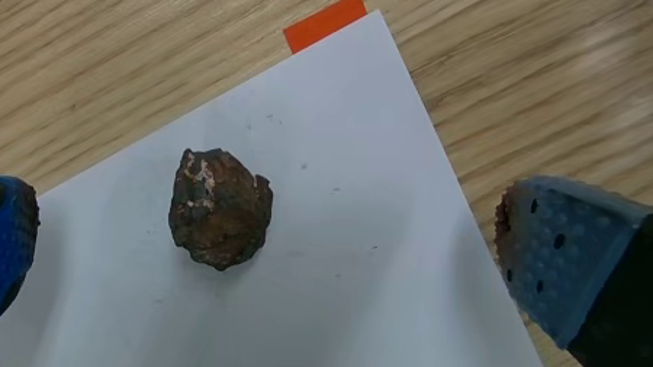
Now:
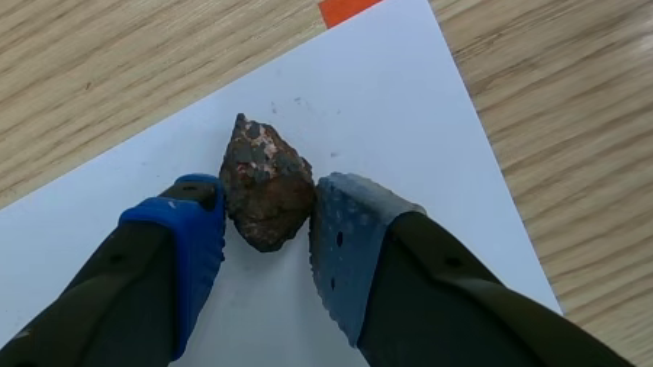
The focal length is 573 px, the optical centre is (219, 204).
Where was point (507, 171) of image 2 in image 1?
[462, 180]
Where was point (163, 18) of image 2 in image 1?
[141, 44]
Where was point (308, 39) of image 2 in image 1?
[274, 64]
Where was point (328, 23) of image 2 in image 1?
[293, 49]
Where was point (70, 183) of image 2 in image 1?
[58, 196]
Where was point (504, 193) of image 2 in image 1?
[458, 201]
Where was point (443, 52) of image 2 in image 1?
[398, 73]
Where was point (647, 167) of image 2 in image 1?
[589, 175]
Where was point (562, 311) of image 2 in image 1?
hidden
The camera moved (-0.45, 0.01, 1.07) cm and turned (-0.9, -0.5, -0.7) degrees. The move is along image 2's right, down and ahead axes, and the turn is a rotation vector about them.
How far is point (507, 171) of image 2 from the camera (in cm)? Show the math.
Match in image 1: (462, 180)
Lens distortion: small
Without the rotation = (462, 180) rotated by (0.9, 0.5, 0.7) degrees = (468, 174)
Parallax in x = 468 - 507 = -39 px
Pixels from centre = 468 - 219 = 249 px
Depth = (focal length · move right - pixels from centre · move ahead) / parallax = (573 · (-0.45) - 249 · 1.07) / (-39) = (-257.85 - 266.43) / (-39) = -524.28 / (-39) = 13.4 cm
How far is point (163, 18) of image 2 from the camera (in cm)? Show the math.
Match in image 1: (141, 44)
Lens distortion: small
Without the rotation = (141, 44) rotated by (0.9, 0.5, 0.7) degrees = (148, 34)
Parallax in y = 34 - 18 = 16 px
Pixels from centre = 34 - 204 = -170 px
Depth = (focal length · move down - pixels from centre · move ahead) / parallax = (573 · 0.01 - (-170) · 1.07) / 16 = (5.73 - (-181.9)) / 16 = 187.63 / 16 = 11.7 cm
